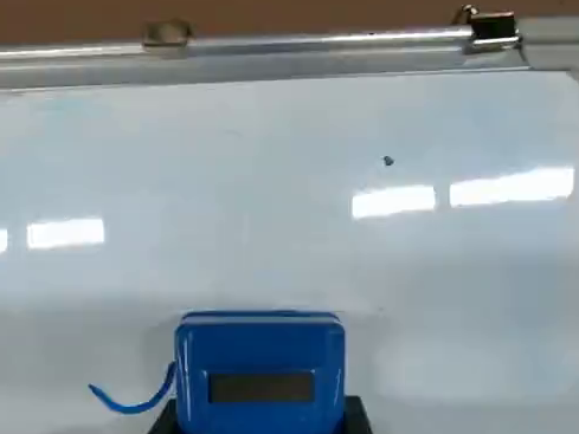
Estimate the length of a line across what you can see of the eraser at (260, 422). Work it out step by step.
Real size ~ 4.5 cm
Opposite edges: (179, 422), (341, 422)
Size in the image = 341 - 179 = 162 px
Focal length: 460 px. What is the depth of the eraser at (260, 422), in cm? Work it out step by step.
Depth = focal length * real size / size in the image = 460 * 4.5 / 162 = 12.8 cm
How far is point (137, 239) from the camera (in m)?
0.168
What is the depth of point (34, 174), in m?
0.168
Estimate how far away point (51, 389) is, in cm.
16.6
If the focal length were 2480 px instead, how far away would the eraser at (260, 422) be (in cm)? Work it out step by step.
Depth = focal length * real size / size in the image = 2480 * 4.5 / 162 = 68.9 cm
